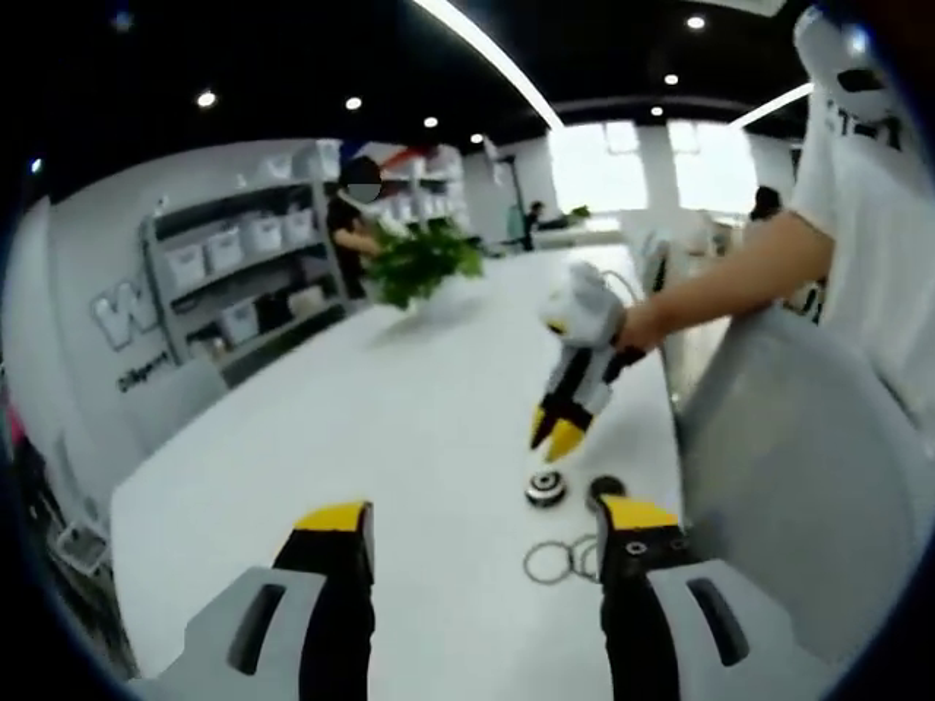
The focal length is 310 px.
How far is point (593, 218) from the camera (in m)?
4.44
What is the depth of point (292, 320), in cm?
204.4
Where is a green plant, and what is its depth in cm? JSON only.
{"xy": [414, 263], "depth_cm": 81.2}
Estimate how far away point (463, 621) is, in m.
0.19
